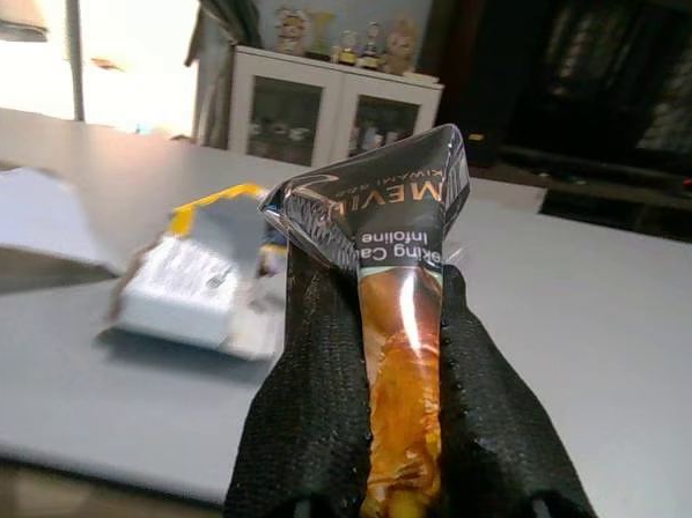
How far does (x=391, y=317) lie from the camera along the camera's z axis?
2.77 inches

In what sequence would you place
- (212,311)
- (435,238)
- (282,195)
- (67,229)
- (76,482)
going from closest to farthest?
(435,238) < (282,195) < (76,482) < (212,311) < (67,229)

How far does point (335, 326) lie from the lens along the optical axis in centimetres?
7.0

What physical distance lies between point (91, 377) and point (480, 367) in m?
0.317

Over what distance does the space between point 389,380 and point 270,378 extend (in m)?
0.016

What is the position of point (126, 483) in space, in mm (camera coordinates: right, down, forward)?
(-118, 121, 252)

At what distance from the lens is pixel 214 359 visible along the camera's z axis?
34.3cm

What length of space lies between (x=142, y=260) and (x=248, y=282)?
0.300 ft

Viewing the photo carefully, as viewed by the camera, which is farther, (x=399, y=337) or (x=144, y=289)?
(x=144, y=289)

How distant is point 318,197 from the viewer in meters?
0.099

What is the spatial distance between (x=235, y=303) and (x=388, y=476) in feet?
1.018

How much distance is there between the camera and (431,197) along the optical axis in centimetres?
8.8

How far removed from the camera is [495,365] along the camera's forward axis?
6.5cm

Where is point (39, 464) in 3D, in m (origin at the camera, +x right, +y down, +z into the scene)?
(-0.165, 0.111, 0.254)

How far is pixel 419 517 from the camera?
0.058 metres

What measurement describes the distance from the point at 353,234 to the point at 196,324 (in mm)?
251

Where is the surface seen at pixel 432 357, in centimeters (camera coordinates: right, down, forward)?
(1.2, 1.4, 6.6)

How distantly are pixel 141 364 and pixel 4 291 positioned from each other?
14.6 cm

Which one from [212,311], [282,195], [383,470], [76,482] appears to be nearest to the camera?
[383,470]

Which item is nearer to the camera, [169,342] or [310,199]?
[310,199]

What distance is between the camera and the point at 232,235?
0.394 metres

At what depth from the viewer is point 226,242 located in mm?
391
